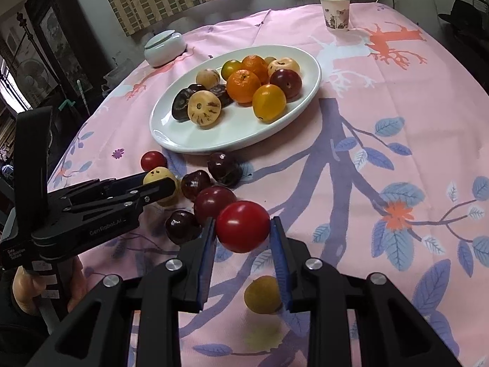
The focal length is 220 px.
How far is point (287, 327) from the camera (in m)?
0.12
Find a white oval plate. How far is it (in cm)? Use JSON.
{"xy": [236, 128], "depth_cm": 26.5}
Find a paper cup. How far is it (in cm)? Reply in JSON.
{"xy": [334, 5], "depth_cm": 33.3}
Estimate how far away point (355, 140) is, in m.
0.20
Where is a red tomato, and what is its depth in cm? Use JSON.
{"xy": [242, 224], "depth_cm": 11.7}
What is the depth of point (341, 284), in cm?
6.1
